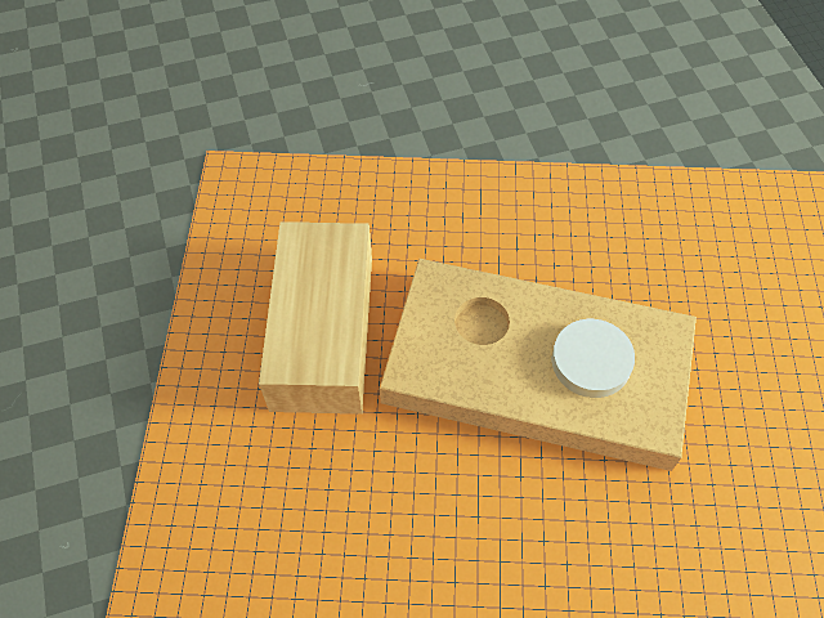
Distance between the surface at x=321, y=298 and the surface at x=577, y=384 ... 10 centimetres
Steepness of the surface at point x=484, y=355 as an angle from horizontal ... 0 degrees
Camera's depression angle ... 60 degrees
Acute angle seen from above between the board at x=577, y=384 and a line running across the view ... 14 degrees
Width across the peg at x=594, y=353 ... 3 centimetres
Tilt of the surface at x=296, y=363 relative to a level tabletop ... 0 degrees
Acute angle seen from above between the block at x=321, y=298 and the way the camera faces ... 2 degrees
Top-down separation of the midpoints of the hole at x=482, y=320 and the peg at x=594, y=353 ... 5 centimetres
